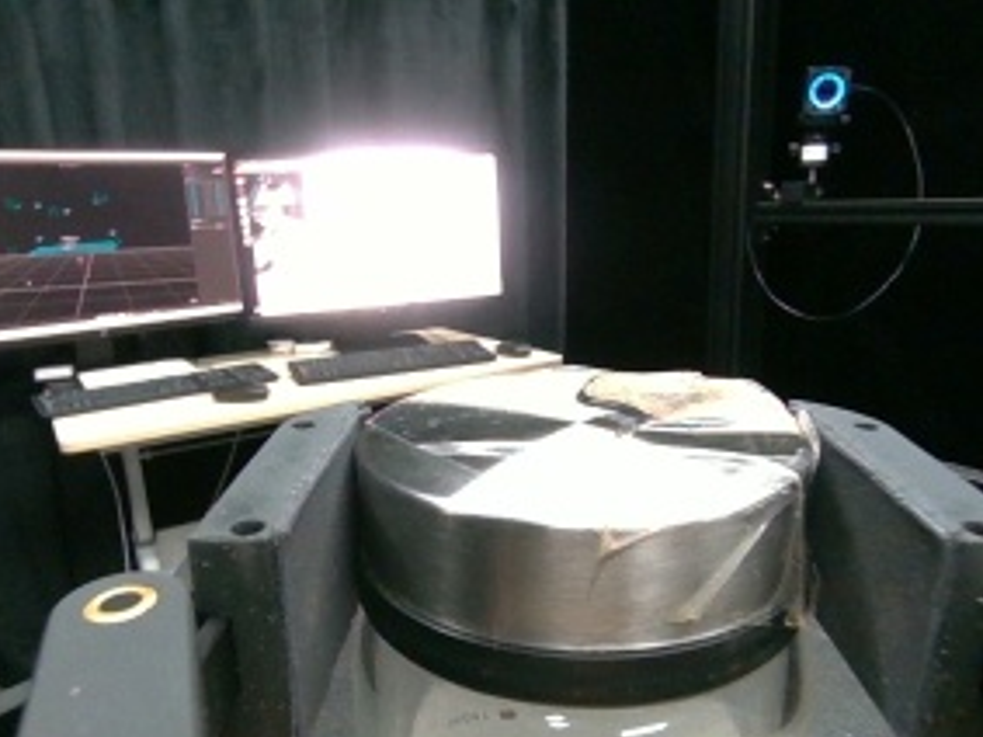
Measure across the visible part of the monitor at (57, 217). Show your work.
Physical size ~ 36.3 cm
Edge pixels: (51, 151), (69, 338)
Size in the image = sqrt((69 - 51)**2 + (338 - 151)**2) = 188 px
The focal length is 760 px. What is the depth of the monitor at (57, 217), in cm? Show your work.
Depth = focal length * physical size / size in the image = 760 * 36.3 / 188 = 146.7 cm
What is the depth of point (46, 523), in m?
1.719
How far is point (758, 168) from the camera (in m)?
1.270
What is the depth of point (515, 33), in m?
2.020
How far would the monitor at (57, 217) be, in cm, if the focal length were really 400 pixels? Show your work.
Depth = focal length * physical size / size in the image = 400 * 36.3 / 188 = 77.2 cm
